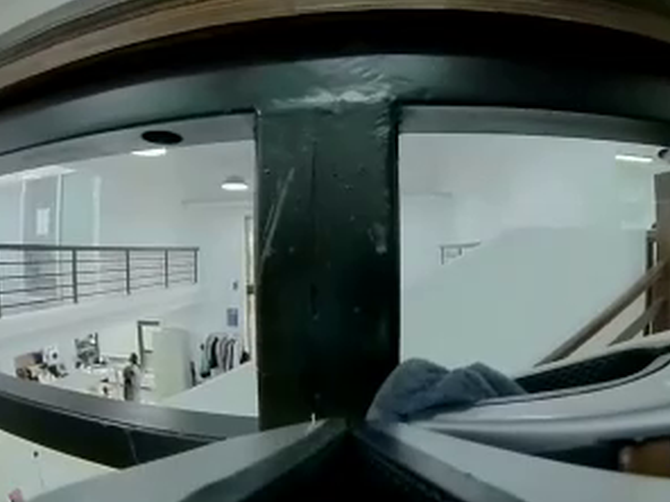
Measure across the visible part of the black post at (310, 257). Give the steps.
Real size ≈ 5.1 cm
Edges: (255, 258), (396, 257)
Apparent size = √((396 − 255)² + (258 − 257)²) = 141 px
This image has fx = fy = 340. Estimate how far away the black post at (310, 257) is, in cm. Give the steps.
Distance = focal length × real size / apparent size = 340 × 5.1 / 141 = 12.3 cm
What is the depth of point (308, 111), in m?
0.124
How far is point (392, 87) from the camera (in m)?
0.129
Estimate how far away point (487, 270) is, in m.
1.556
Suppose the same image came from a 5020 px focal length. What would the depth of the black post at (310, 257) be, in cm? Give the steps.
Distance = focal length × real size / apparent size = 5020 × 5.1 / 141 = 181.6 cm
